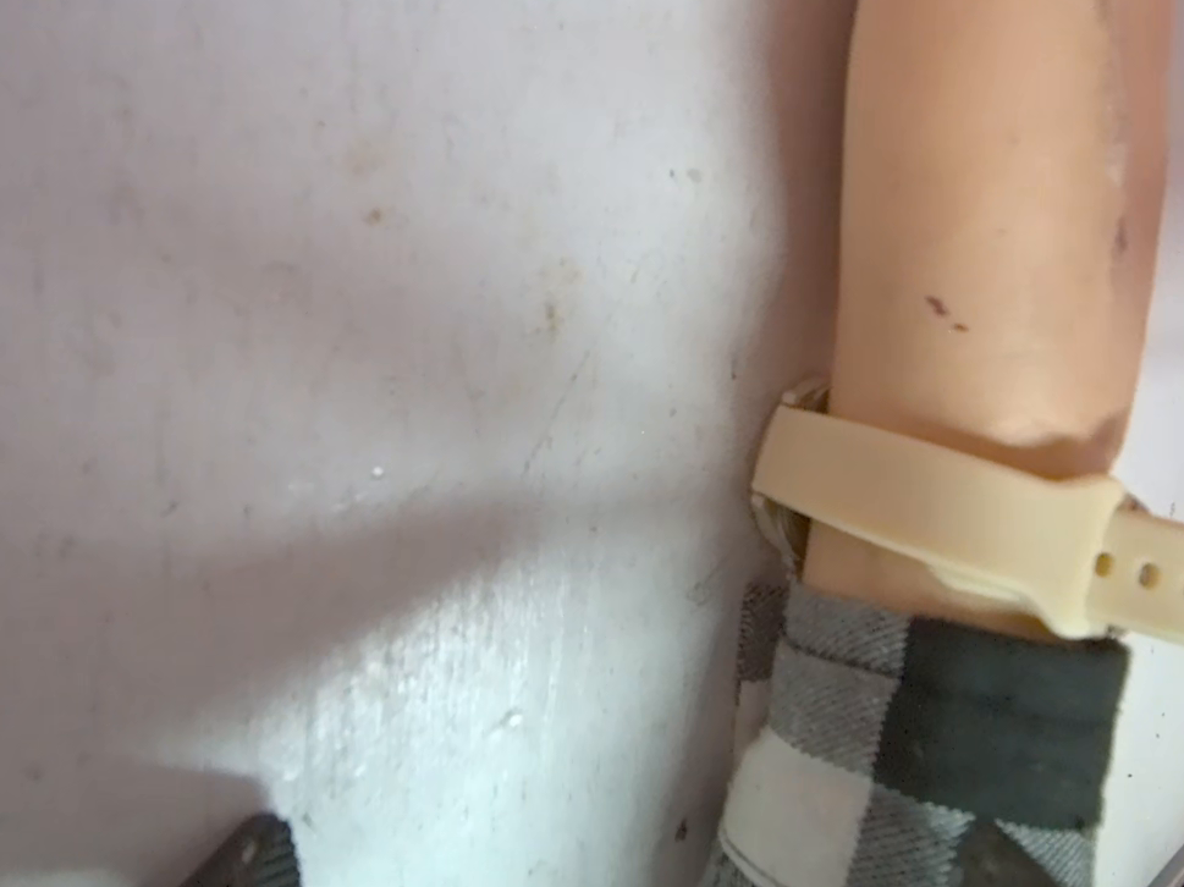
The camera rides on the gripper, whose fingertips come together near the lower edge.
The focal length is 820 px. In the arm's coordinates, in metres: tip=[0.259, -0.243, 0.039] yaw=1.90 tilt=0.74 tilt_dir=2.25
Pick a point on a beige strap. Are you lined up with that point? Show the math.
Beige strap: at (1017, 536)
Where the gripper would land if it went straight down: (486, 754)
Error right in the picture ≈ 0.060 m
Error up in the picture ≈ 0.027 m
Picture right, in the arm's axes = (cos(yaw), sin(yaw)) = (cos(1.90), sin(1.90)) = (-0.323, 0.946)
Picture up, in the arm's axes = (-sin(yaw), cos(yaw)) = (-0.946, -0.323)
Move = error right × picture right + error up × picture up = 0.060 × (-0.323, 0.946) + 0.027 × (-0.946, -0.323) = (-0.045, 0.048) m
Target = tip + move = (0.259, -0.243) + (-0.045, 0.048) = (0.214, -0.195) m
Length of the move = √((-0.045)² + 0.048²) = 0.066 m
Lined up (within 0.02 m)? 0.066 ≥ 0.02, so no
